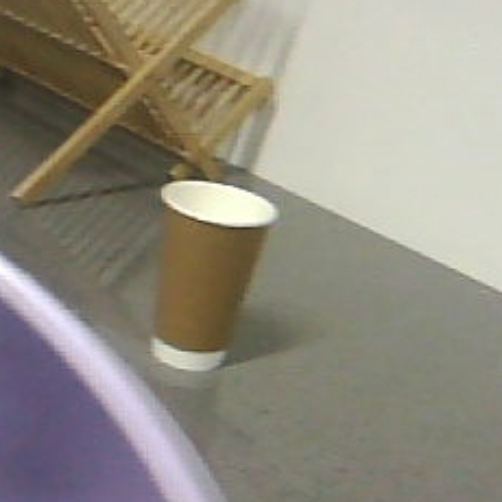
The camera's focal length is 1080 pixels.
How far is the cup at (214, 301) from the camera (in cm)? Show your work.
True size ≈ 14.8 cm
Edges: (210, 369), (221, 184)
Apparent size = √((221 − 210)² + (369 − 184)²) = 185 px
Depth = focal length × true size / apparent size = 1080 × 14.8 / 185 = 86.4 cm
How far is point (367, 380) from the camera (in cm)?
91.6
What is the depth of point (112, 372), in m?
0.10
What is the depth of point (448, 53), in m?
1.17
